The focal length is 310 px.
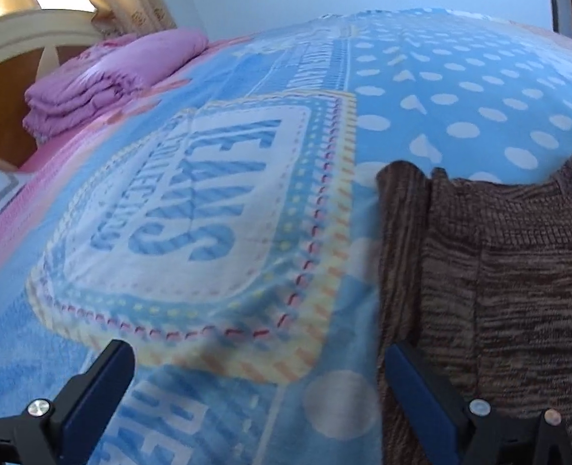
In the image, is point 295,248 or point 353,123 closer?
point 295,248

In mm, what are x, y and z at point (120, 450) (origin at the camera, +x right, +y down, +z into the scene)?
(-73, 98, 96)

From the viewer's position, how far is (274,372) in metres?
0.116

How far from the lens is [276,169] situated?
0.221m

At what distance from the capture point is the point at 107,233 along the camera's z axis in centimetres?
22.7

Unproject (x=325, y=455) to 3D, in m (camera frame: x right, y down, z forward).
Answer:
(0.016, 0.079, 0.088)

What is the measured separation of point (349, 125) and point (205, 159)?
129 millimetres

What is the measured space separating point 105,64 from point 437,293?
85.7 cm

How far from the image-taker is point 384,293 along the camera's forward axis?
0.414 feet

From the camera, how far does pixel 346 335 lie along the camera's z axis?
0.123 meters

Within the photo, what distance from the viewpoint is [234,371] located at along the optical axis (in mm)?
120

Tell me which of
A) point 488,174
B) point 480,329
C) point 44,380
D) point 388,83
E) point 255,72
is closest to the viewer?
point 480,329

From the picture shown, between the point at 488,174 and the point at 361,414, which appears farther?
the point at 488,174

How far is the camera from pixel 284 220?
0.182 m

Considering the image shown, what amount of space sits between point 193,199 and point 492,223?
0.660 feet

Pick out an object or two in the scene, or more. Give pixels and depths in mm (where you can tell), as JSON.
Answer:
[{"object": "brown knitted sweater", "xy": [540, 275]}, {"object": "folded pink quilt", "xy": [101, 80], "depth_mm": 586}, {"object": "blue dotted blanket", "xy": [440, 80], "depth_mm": 293}]

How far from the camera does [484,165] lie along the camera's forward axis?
18.3cm

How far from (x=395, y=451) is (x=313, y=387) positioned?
42mm
